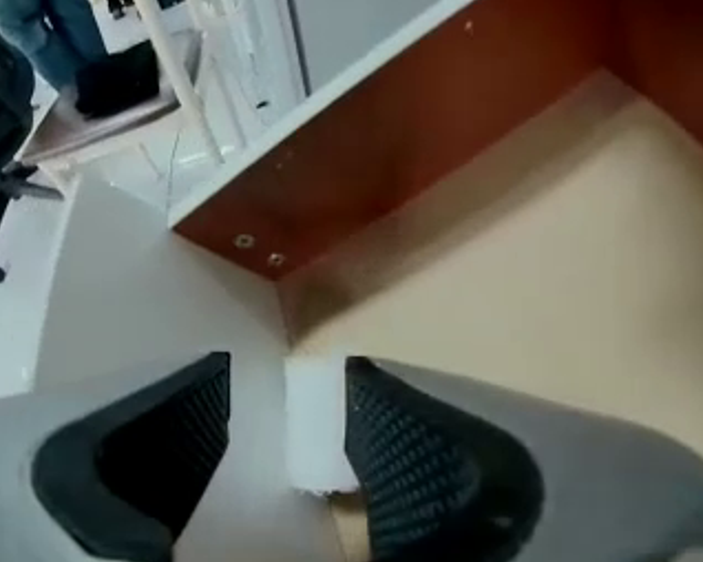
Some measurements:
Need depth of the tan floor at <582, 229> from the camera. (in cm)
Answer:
16.8 centimetres or so.
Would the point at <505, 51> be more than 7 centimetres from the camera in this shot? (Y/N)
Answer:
Y
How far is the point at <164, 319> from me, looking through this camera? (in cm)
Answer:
I'd say 14.8 centimetres.
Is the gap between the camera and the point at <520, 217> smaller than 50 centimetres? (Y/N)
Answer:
Y
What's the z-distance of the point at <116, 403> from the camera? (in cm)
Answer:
Roughly 6.8 centimetres.
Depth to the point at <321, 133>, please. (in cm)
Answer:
Maybe 14.8 centimetres.
